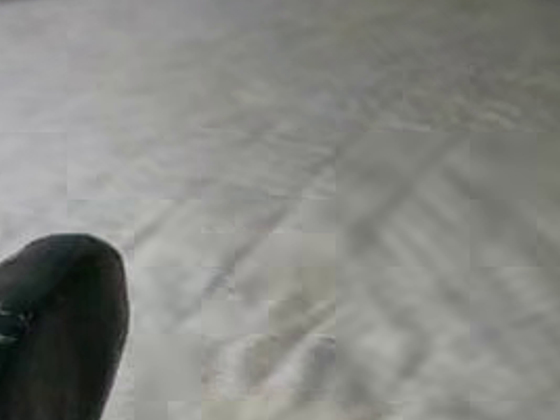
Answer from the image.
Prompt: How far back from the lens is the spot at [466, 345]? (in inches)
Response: ~24.9 inches

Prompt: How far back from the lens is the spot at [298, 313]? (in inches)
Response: ~26.6 inches

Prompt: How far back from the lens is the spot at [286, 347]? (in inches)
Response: ~25.3 inches

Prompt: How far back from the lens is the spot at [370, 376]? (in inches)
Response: ~24.0 inches

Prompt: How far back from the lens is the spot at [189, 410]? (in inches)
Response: ~23.4 inches

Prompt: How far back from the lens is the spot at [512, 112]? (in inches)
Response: ~37.6 inches

